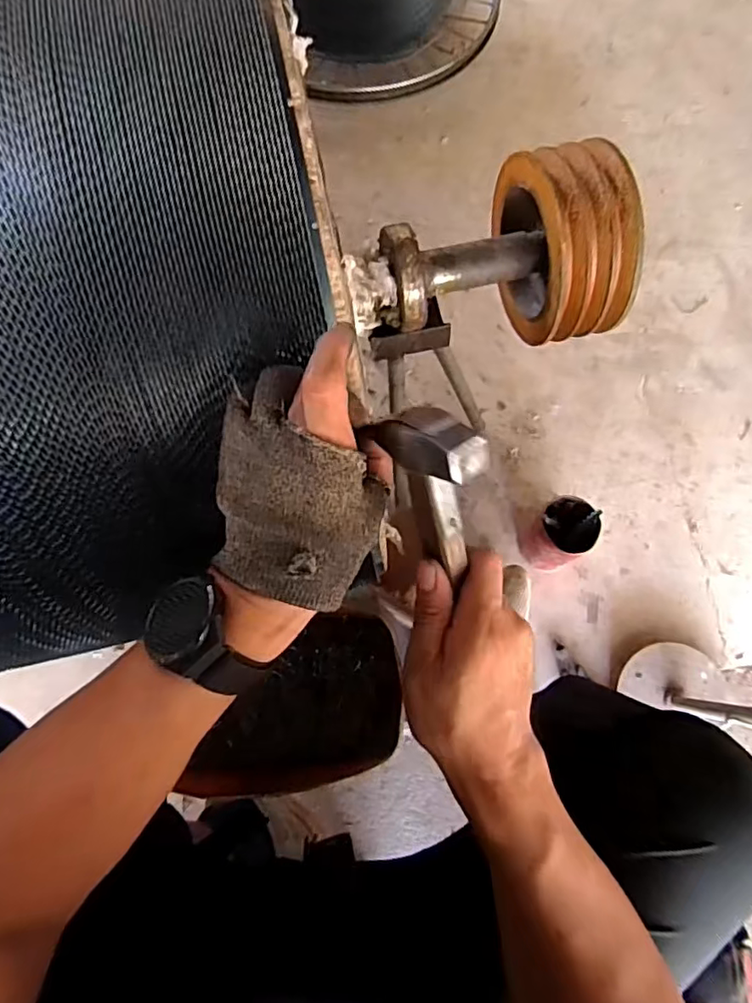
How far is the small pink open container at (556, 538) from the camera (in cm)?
88.0
